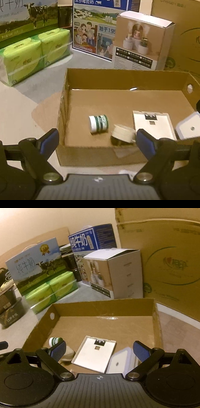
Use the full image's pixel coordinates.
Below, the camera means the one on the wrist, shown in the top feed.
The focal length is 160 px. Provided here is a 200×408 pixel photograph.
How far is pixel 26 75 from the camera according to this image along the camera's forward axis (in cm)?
41.8

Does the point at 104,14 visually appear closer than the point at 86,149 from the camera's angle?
No

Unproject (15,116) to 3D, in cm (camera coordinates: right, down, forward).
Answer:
(-18.6, 3.7, 31.7)

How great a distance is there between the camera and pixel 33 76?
0.438 metres

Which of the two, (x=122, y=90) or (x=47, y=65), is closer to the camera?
(x=122, y=90)

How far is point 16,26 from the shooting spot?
0.378 m

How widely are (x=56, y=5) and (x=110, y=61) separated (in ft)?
0.913

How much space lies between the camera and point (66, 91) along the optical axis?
327mm

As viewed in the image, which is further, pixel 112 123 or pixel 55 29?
pixel 55 29

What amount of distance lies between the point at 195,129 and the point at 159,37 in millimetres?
220

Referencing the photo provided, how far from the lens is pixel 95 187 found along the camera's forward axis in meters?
0.056

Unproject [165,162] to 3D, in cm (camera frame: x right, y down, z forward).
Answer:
(3.4, 3.2, 7.3)

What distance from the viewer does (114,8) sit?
429 millimetres

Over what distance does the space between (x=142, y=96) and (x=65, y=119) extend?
207 mm

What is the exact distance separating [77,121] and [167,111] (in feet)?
0.710

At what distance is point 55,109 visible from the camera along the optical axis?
34.4 centimetres

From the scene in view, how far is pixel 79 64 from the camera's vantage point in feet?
1.674

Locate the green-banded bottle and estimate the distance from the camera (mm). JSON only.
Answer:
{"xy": [99, 124], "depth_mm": 287}
